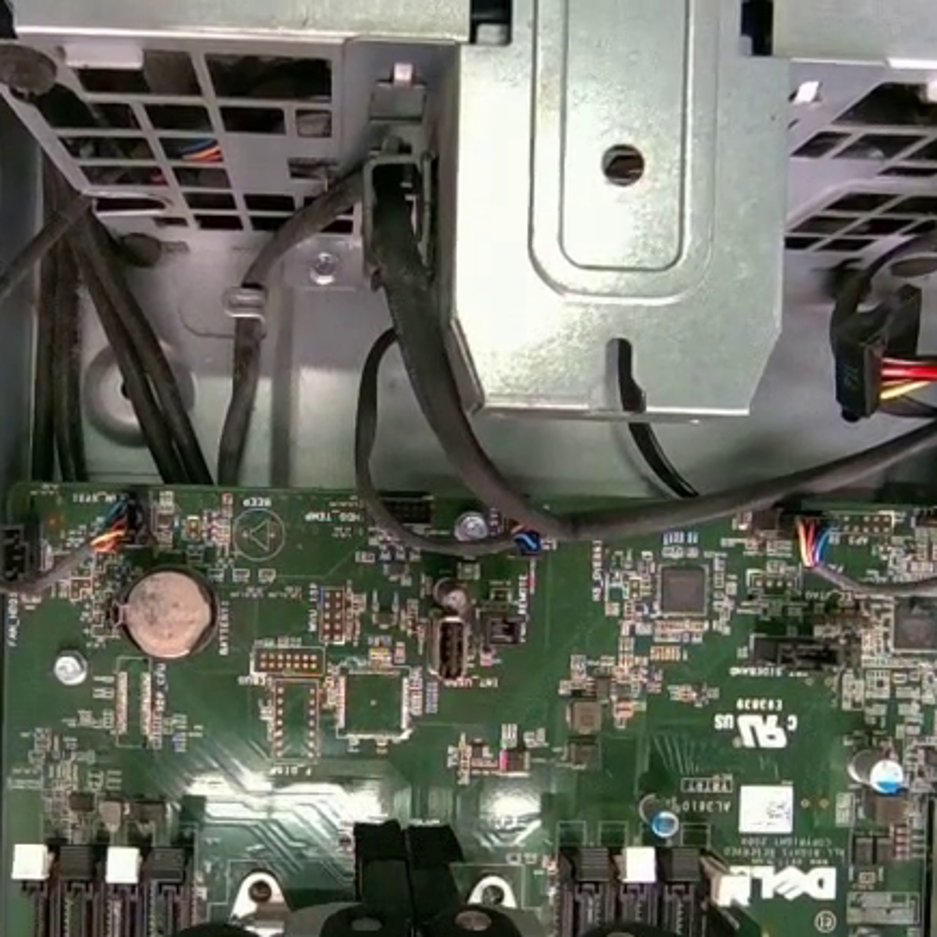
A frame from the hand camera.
width of the round battery at [166, 612] (millimeters): 22
the grey metal cage at [612, 216]-the round battery at [166, 612] closer to camera: grey metal cage
the grey metal cage at [612, 216] to the round battery at [166, 612] straight line (millimeters): 127
